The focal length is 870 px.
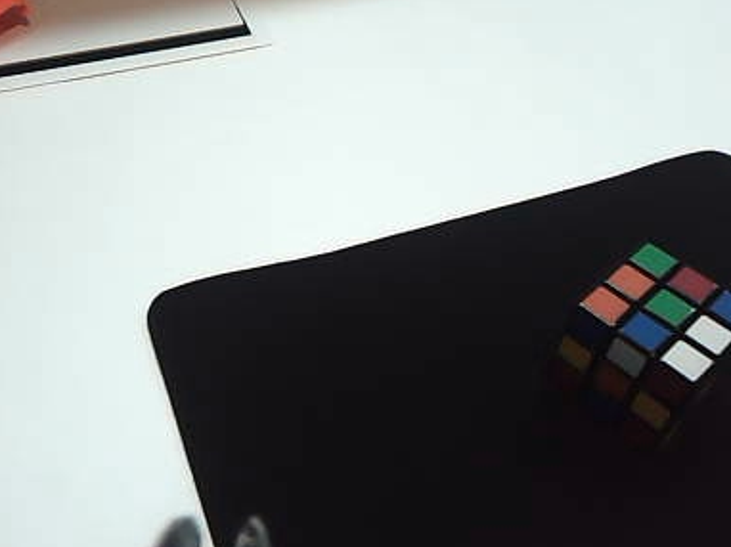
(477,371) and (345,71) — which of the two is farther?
(345,71)

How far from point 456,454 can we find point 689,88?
0.33m

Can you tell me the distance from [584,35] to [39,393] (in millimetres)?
439

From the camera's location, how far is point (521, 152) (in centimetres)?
53.4

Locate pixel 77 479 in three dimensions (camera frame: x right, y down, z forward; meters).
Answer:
(-0.124, 0.088, 0.375)

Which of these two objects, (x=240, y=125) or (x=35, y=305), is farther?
(x=240, y=125)

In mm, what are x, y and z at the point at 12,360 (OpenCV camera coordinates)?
(-168, 42, 409)

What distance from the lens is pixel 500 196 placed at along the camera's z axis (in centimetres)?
50.7

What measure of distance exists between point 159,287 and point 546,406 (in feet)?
0.65

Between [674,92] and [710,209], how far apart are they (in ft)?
0.36

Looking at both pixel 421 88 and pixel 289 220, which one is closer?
pixel 289 220

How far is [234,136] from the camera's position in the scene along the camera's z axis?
52.2 centimetres

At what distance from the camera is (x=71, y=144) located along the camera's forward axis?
505mm

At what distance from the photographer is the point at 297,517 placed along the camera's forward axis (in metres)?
0.37

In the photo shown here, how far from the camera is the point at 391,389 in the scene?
0.41m

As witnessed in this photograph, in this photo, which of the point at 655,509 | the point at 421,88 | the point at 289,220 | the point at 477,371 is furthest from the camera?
the point at 421,88

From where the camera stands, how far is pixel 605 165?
1.746 feet

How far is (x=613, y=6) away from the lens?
2.122ft

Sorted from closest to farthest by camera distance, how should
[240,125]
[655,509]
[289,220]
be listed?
1. [655,509]
2. [289,220]
3. [240,125]

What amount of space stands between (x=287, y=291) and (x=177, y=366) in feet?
0.23

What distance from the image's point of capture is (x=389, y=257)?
468 mm

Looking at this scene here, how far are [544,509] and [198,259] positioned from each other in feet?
0.69

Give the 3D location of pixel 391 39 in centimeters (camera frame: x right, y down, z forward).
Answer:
(1.8, -16.4, 60.1)
